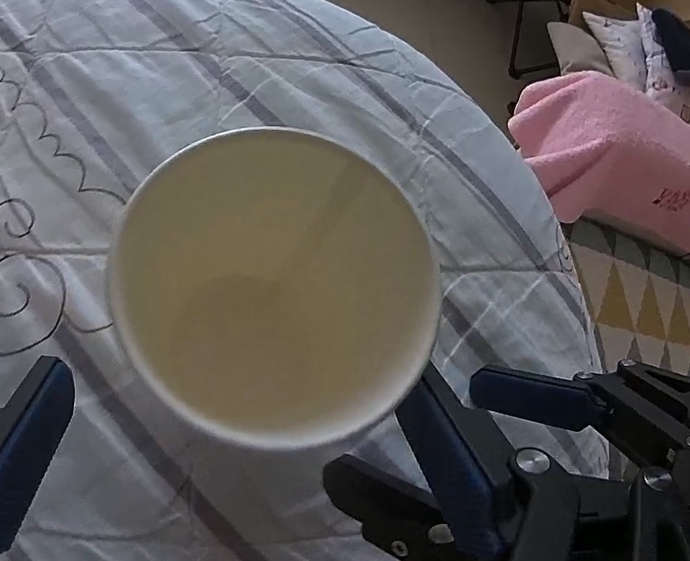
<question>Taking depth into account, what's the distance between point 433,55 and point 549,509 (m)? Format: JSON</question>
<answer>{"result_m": 1.440}</answer>
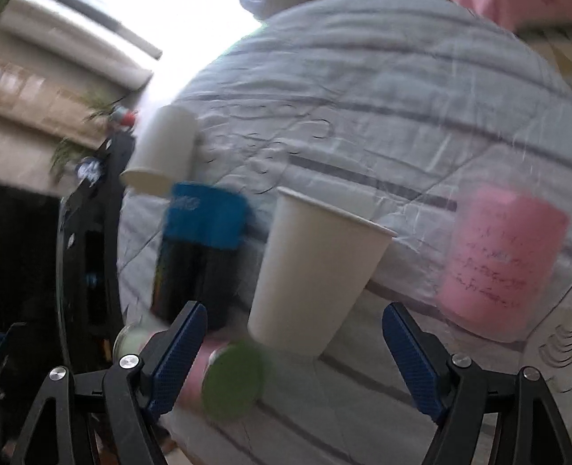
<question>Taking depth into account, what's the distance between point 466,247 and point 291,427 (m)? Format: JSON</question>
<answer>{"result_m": 0.182}</answer>
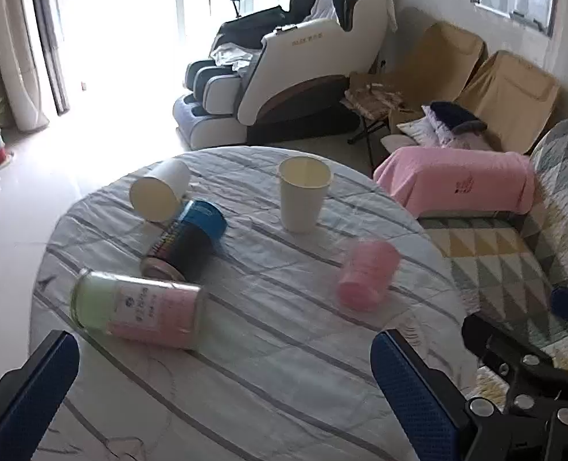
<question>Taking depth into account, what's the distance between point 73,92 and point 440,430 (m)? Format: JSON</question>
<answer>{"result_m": 3.245}</answer>
